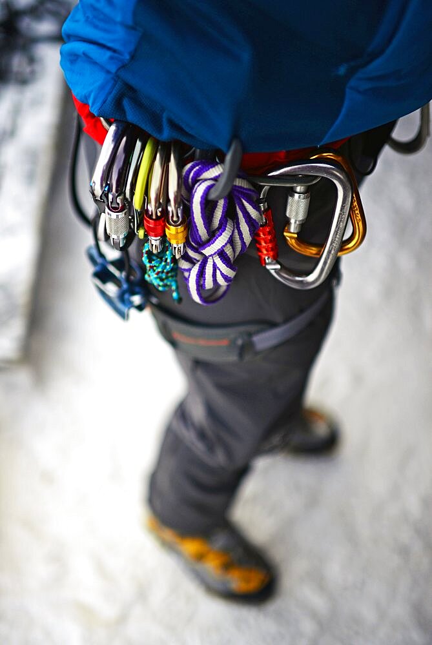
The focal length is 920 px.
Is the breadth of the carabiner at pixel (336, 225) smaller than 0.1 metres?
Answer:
yes
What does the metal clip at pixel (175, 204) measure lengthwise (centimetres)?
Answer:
10.4 centimetres
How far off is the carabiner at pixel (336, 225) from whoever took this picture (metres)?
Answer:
0.859 metres
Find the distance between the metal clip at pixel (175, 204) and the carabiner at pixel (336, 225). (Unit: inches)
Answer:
6.2 inches
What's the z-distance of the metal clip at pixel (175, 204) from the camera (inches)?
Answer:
31.6 inches
